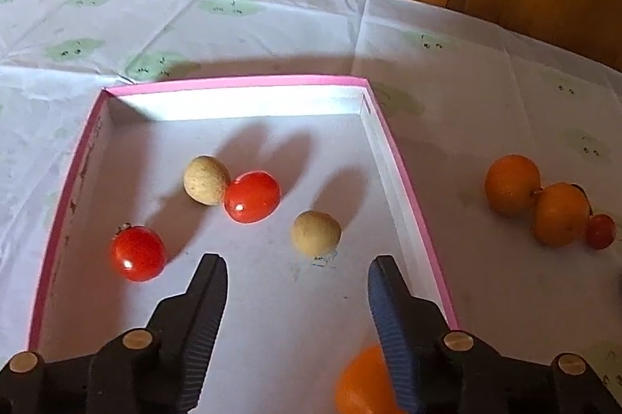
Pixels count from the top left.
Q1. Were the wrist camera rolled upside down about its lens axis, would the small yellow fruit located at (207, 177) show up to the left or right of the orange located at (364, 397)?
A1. right

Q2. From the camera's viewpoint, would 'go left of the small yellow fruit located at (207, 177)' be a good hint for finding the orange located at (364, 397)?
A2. no

